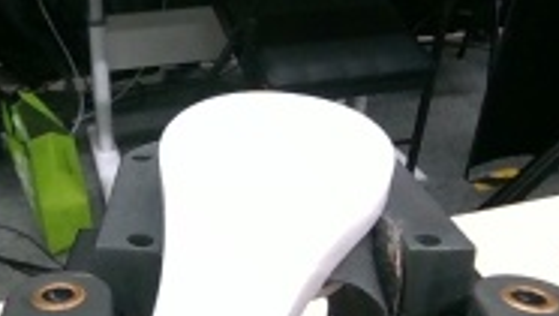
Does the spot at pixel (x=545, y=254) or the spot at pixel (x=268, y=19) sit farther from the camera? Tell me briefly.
The spot at pixel (x=268, y=19) lies farther out.
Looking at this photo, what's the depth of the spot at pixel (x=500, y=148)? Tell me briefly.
About 5.3 ft from the camera.
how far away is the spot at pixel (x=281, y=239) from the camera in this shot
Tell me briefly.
I'd estimate 0.3 ft.
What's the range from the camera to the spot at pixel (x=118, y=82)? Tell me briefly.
It's about 6.5 ft away.
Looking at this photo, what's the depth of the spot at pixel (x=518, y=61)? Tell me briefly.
4.8 ft from the camera.
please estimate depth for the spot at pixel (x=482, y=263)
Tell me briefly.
About 1.7 ft.
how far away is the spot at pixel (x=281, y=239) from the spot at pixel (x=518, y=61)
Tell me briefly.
Around 4.9 ft.
